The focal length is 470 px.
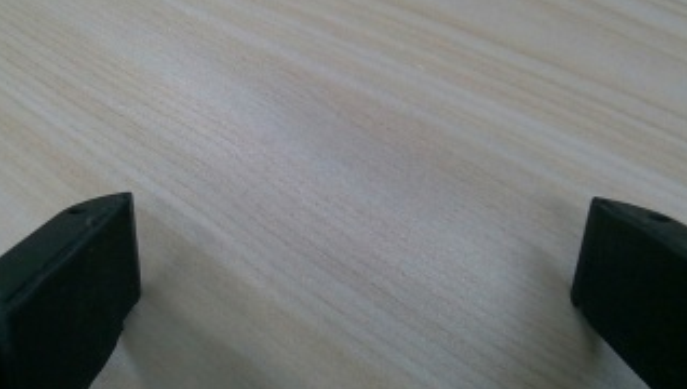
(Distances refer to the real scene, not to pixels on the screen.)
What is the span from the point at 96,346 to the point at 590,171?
112 mm

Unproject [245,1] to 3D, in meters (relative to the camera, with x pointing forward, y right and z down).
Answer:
(0.136, -0.029, -0.058)

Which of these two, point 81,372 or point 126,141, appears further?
point 126,141

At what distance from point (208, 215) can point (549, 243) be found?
7.8 cm

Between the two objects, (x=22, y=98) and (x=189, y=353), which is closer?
(x=189, y=353)

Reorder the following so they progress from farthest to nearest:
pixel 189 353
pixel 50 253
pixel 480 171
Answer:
pixel 480 171, pixel 189 353, pixel 50 253

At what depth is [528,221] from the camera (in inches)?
4.38

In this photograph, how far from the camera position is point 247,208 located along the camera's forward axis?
108 millimetres

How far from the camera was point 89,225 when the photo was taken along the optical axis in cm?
6.6

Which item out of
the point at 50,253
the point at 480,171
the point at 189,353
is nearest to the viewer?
the point at 50,253

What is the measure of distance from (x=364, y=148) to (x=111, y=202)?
0.062 metres

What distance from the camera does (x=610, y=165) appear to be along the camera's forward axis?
0.119 m

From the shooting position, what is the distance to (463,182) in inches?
4.50

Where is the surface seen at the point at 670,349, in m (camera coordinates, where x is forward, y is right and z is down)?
(0.069, 0.045, 0.021)

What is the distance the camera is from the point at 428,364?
0.317 ft

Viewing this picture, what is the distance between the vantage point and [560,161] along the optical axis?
0.389 ft

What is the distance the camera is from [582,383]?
97 millimetres

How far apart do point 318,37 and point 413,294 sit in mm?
75

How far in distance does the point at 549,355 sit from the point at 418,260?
3.2cm

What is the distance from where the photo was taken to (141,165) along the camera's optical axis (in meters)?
0.111

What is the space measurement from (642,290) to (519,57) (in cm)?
7.9

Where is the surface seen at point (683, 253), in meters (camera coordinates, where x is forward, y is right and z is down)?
(0.066, 0.045, 0.008)

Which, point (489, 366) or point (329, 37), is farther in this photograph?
point (329, 37)
